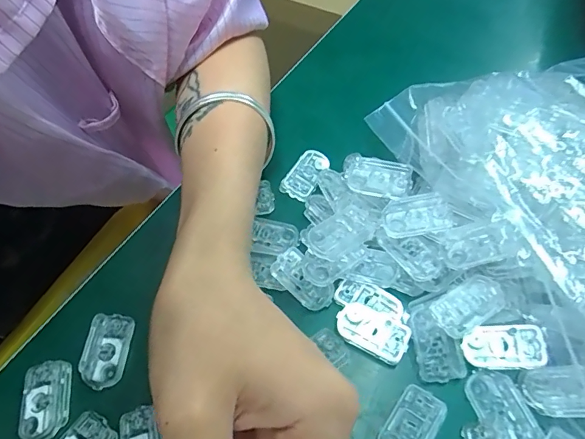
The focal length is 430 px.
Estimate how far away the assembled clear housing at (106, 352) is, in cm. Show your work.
Opposite edges: (115, 314), (95, 390)
True size ≈ 4.2 cm
Size in the image = √((115 − 95)² + (390 − 314)²) = 79 px
Depth = focal length × true size ÷ size in the image = 430 × 4.2 ÷ 79 = 22.9 cm
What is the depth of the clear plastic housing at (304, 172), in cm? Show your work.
Opposite edges: (323, 153), (289, 197)
True size ≈ 3.6 cm
Size in the image = √((323 − 289)² + (197 − 153)²) = 56 px
Depth = focal length × true size ÷ size in the image = 430 × 3.6 ÷ 56 = 27.6 cm
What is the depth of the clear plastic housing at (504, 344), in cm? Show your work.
Opposite edges: (461, 348), (546, 346)
True size ≈ 4.2 cm
Size in the image = √((546 − 461)² + (348 − 346)²) = 85 px
Depth = focal length × true size ÷ size in the image = 430 × 4.2 ÷ 85 = 21.2 cm
